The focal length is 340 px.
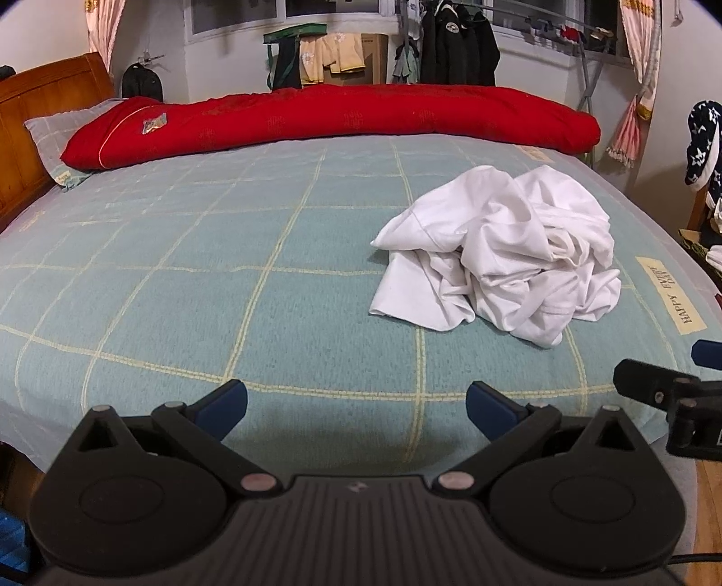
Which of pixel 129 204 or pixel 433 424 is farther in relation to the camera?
pixel 129 204

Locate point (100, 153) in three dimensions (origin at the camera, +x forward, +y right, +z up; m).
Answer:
(0.758, -0.827, 0.485)

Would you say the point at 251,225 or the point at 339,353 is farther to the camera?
the point at 251,225

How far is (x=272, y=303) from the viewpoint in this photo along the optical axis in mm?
303

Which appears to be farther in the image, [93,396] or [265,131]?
[265,131]

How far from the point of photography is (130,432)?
6.7 cm

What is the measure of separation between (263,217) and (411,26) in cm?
198.9

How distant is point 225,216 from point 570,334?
1.507ft

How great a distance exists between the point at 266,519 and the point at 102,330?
336 mm

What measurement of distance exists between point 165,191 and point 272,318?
18.66 inches

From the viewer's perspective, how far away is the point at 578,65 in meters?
1.637

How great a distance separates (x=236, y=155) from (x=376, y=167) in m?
0.368

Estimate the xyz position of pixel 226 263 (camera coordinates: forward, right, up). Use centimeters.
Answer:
(35.3, -14.7, 4.5)

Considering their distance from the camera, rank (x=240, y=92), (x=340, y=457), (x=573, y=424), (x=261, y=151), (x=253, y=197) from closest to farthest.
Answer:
(x=573, y=424) → (x=340, y=457) → (x=253, y=197) → (x=261, y=151) → (x=240, y=92)

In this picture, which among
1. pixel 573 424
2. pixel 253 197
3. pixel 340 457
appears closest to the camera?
pixel 573 424

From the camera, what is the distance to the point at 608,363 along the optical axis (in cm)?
24.5

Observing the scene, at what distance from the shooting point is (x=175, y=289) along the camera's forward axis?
32.0 cm

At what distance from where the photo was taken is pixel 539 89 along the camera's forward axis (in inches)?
76.18

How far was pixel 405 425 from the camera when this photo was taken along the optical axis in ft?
0.707

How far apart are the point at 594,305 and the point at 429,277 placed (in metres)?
0.173

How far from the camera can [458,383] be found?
0.782ft

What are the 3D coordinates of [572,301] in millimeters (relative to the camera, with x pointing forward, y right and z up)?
(245, 184, 3)

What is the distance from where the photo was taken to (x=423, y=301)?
279 millimetres
